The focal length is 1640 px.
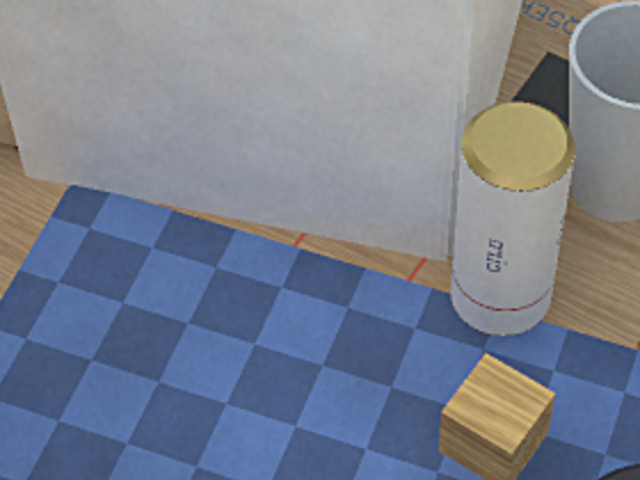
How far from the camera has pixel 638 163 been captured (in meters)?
0.844

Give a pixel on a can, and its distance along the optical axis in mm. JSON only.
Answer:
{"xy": [510, 216], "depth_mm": 764}

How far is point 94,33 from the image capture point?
0.806 m

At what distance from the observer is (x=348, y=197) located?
0.861 m

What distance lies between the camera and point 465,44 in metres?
0.748

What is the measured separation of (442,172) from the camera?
2.698 feet

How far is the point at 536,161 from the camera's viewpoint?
0.752 metres

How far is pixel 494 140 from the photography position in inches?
29.90

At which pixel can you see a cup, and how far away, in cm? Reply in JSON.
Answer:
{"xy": [638, 72], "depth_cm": 87.6}

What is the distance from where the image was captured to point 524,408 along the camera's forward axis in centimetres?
78.4

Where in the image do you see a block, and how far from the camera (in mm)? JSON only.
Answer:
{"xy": [494, 421], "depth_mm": 780}
